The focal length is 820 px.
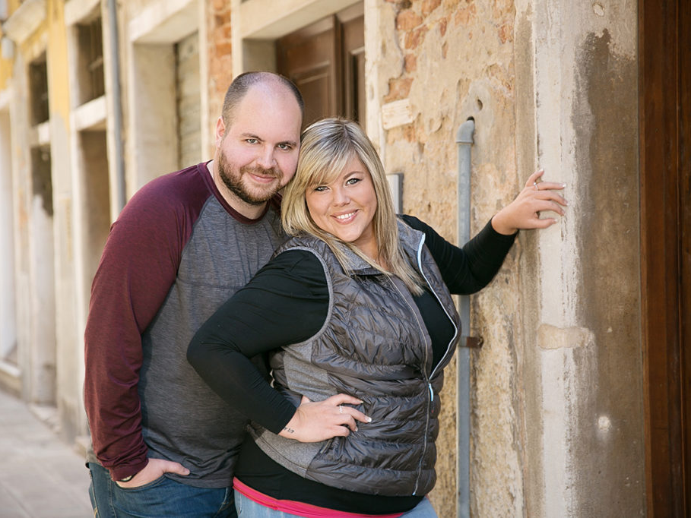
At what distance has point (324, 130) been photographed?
7.51 ft

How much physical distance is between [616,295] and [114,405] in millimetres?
1562

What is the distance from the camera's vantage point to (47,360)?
9642 mm

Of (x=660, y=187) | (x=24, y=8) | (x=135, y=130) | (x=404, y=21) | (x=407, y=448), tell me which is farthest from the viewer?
(x=24, y=8)

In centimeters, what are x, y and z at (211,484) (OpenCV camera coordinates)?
(-38, 65, 233)

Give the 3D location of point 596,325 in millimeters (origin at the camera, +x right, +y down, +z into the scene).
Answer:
(792, 210, 2571)

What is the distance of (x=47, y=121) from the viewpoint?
963 cm

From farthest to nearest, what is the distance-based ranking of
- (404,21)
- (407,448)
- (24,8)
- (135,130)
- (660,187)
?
(24,8)
(135,130)
(404,21)
(660,187)
(407,448)

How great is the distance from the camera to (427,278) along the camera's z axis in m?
2.33

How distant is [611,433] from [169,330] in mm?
1429

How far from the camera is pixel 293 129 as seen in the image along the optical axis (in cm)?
227

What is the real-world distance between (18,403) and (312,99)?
280 inches

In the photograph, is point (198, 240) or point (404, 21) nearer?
point (198, 240)

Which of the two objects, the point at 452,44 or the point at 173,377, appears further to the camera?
the point at 452,44

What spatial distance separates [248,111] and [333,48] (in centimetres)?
234

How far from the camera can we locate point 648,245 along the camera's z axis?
8.53ft

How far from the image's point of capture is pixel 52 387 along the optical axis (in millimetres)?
9704

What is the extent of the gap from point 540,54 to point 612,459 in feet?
4.28

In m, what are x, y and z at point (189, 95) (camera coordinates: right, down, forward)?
(-1.25, -1.32, 6.58)

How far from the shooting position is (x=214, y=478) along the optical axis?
91.9 inches

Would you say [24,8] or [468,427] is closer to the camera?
[468,427]

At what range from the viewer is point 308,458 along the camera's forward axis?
211 centimetres

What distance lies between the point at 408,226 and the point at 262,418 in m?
0.78
